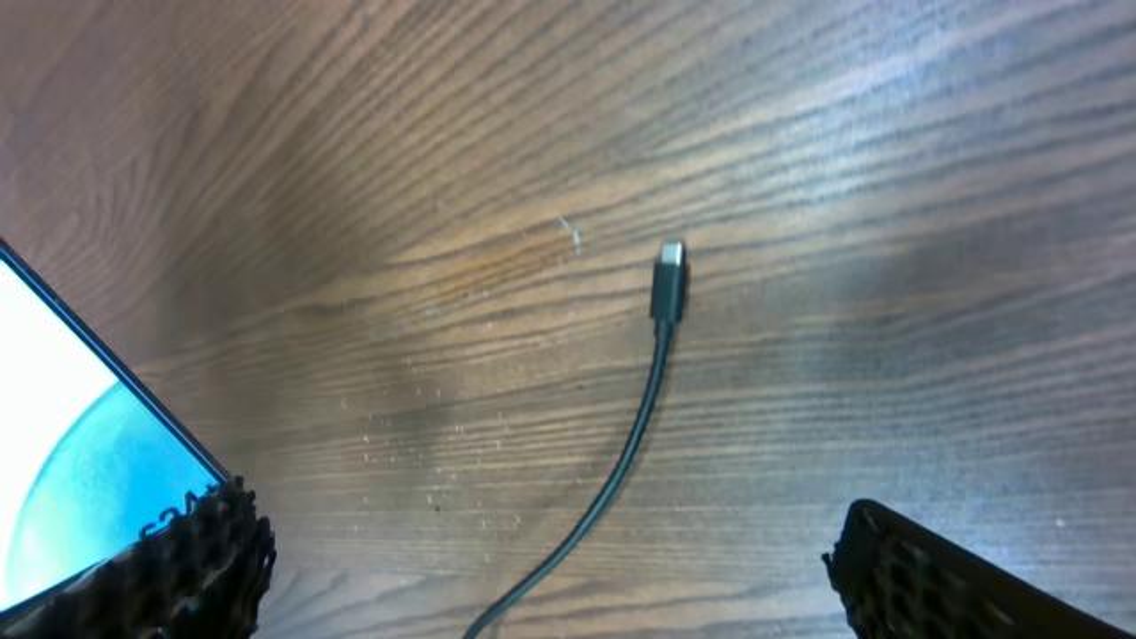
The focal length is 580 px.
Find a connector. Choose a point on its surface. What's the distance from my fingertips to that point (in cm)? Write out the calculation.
Where the fingertips would meet: at (562, 528), depth: about 9.5 cm
Connector: at (668, 286), depth: about 19.7 cm
Forward = object depth - fingertip depth = 19.7 - 9.5 = 10.2 cm
Right of the fingertips: about 3.6 cm
Down from the fingertips: about -4.5 cm
Distance = sqrt(forward^2 + right^2 + down^2) = sqrt(10.2^2 + 3.6^2 + (-4.5)^2) = 11.7 cm
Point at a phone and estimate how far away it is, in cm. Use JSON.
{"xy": [103, 462], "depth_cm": 17.3}
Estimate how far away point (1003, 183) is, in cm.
15.3
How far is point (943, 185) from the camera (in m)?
0.159
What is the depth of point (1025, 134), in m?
0.148
